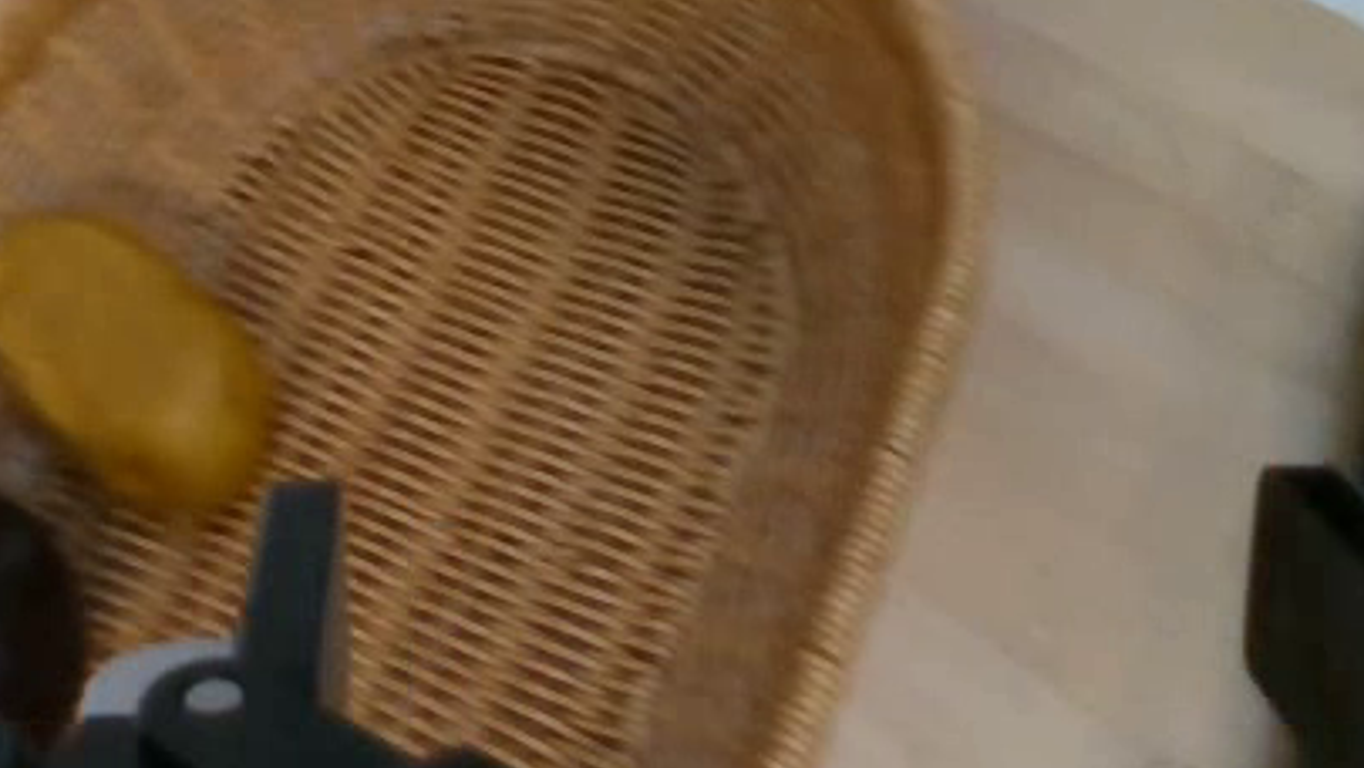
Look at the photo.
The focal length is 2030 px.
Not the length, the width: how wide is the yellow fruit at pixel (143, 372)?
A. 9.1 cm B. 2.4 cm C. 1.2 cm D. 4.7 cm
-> D
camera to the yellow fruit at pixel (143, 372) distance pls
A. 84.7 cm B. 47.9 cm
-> B
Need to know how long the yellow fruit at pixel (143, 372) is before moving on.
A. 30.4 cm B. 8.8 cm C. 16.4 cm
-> B
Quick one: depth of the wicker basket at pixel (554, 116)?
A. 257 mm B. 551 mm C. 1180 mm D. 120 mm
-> B
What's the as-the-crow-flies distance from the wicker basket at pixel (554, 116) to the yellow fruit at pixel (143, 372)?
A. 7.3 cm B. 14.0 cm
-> B
